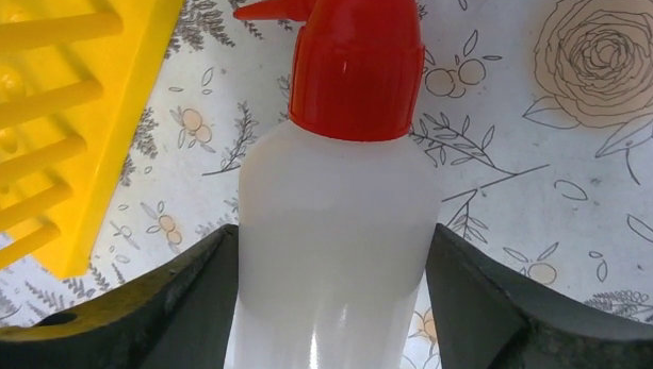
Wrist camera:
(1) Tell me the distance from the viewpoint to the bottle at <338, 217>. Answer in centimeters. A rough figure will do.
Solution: 11 cm
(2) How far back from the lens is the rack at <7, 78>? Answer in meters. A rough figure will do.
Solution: 0.21 m
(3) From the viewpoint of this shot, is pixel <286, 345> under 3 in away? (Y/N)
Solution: N
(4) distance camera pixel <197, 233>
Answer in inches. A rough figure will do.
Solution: 9 in
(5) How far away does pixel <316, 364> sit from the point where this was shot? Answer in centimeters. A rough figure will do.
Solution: 13 cm
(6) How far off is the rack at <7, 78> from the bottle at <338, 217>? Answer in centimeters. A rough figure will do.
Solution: 18 cm
